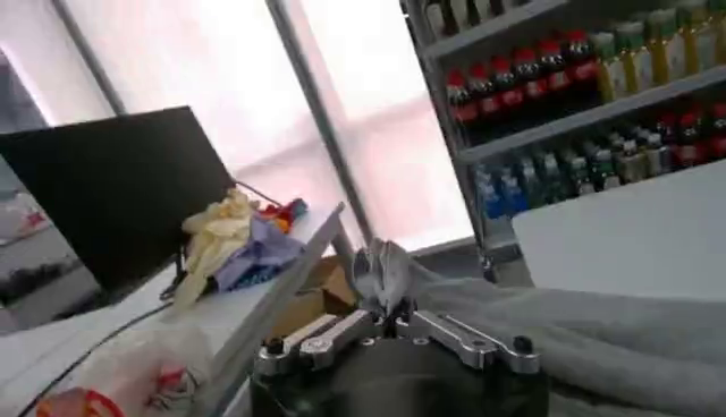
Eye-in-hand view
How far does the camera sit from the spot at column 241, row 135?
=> around 218.4 cm
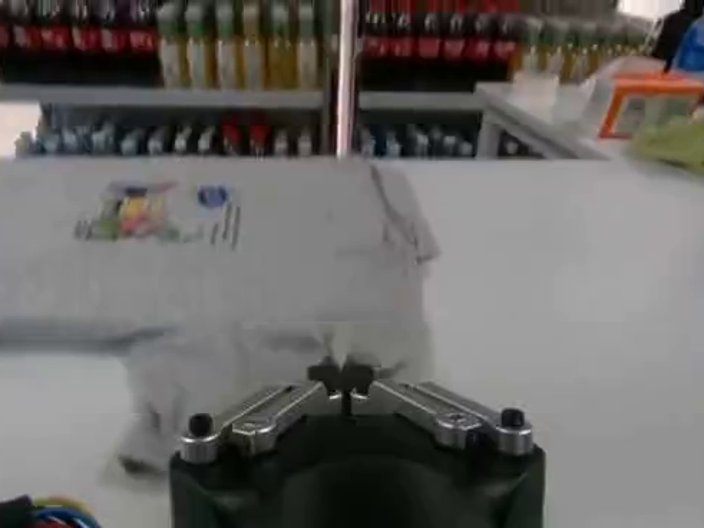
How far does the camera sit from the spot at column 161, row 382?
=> around 27.2 cm
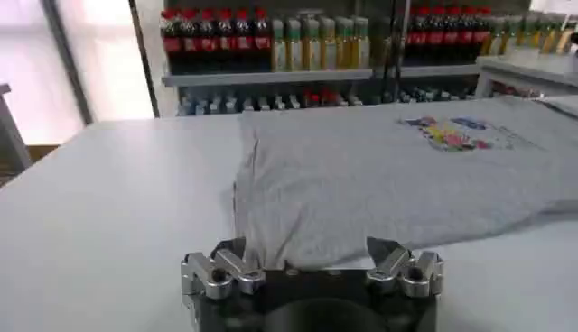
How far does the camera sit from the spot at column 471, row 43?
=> around 132.5 cm
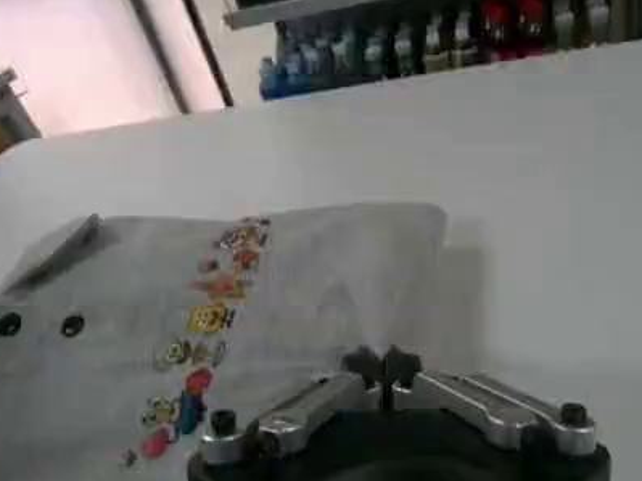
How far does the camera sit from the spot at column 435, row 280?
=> around 27.5 cm
